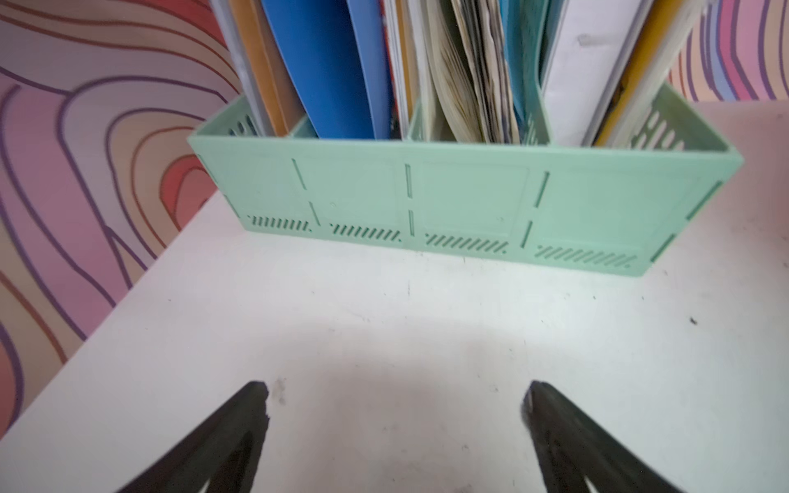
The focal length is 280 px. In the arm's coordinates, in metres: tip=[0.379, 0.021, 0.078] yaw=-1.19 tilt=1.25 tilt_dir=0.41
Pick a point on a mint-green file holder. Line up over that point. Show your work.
Mint-green file holder: pixel (426, 201)
Where the gripper would land: (407, 444)
Error right in the image ≈ 0.020 m
Error up in the image ≈ 0.117 m
Image right, in the arm's axes = (cos(yaw), sin(yaw)) = (cos(-1.19), sin(-1.19)) = (0.372, -0.928)
Image up, in the arm's axes = (-sin(yaw), cos(yaw)) = (0.928, 0.372)
Move = error right × image right + error up × image up = 0.020 × (0.372, -0.928) + 0.117 × (0.928, 0.372) = (0.116, 0.025) m
New position = tip + move = (0.379, 0.021) + (0.116, 0.025) = (0.495, 0.046) m
Distance to move = √(0.116² + 0.025²) = 0.119 m
Lined up already (within 0.02 m)? 0.119 ≥ 0.02, so no
